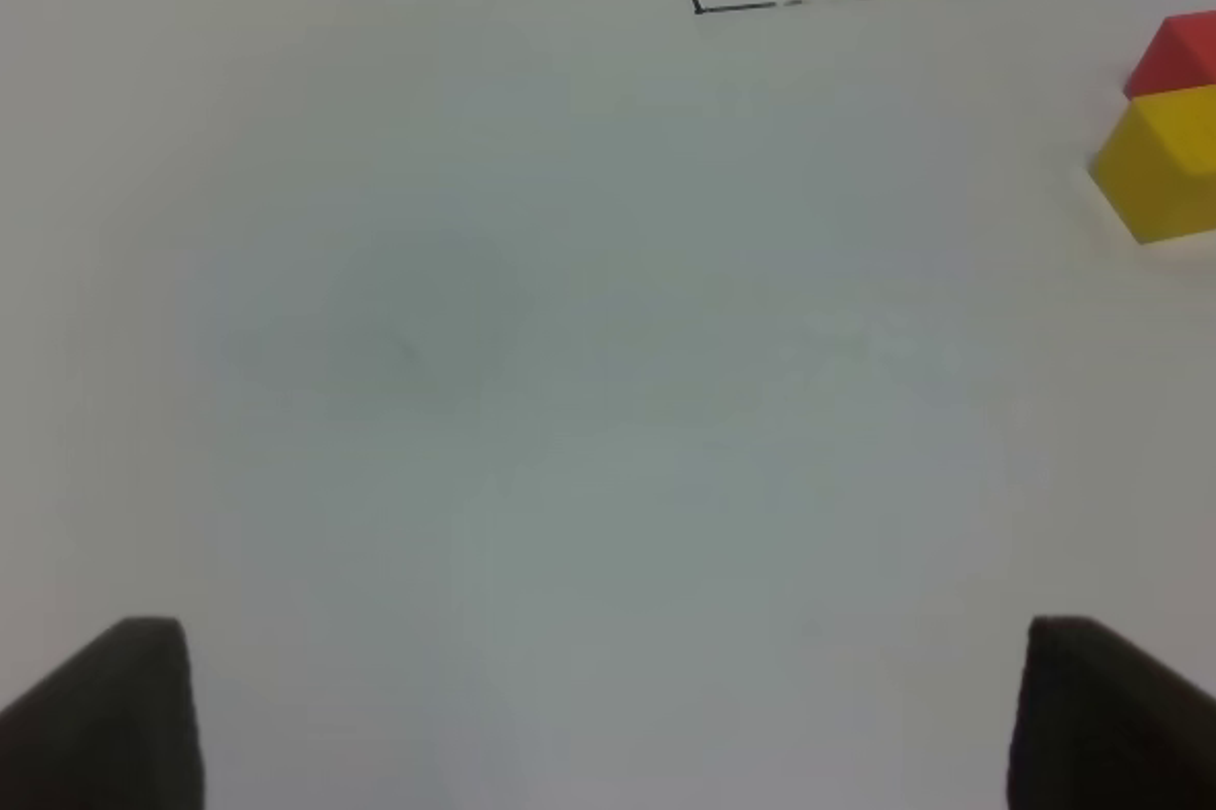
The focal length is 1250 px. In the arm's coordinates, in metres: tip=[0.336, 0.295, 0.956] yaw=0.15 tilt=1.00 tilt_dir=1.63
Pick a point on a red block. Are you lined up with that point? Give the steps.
Red block: at (1186, 54)
Spot straight below the gripper: below the image
Gap right in the image ~ 0.248 m
Gap up in the image ~ 0.304 m
Image right, in the arm's axes = (cos(yaw), sin(yaw)) = (cos(0.15), sin(0.15)) = (0.989, 0.149)
Image up, in the arm's axes = (-sin(yaw), cos(yaw)) = (-0.149, 0.989)
Move = gap right * image right + gap up * image up = 0.248 * (0.989, 0.149) + 0.304 * (-0.149, 0.989) = (0.200, 0.338) m
Target = tip + move = (0.336, 0.295) + (0.200, 0.338) = (0.536, 0.633) m
Length of the move = sqrt(0.200**2 + 0.338**2) = 0.393 m
Lined up (within 0.02 m)? 0.393 >= 0.02, so no
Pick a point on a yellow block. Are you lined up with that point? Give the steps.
Yellow block: at (1163, 163)
Spot straight below the gripper: below the image
Gap right in the image ~ 0.227 m
Gap up in the image ~ 0.253 m
Image right, in the arm's axes = (cos(yaw), sin(yaw)) = (cos(0.15), sin(0.15)) = (0.989, 0.149)
Image up, in the arm's axes = (-sin(yaw), cos(yaw)) = (-0.149, 0.989)
Move = gap right * image right + gap up * image up = 0.227 * (0.989, 0.149) + 0.253 * (-0.149, 0.989) = (0.187, 0.284) m
Target = tip + move = (0.336, 0.295) + (0.187, 0.284) = (0.523, 0.579) m
Length of the move = sqrt(0.187**2 + 0.284**2) = 0.340 m
Lined up (within 0.02 m)? 0.340 >= 0.02, so no
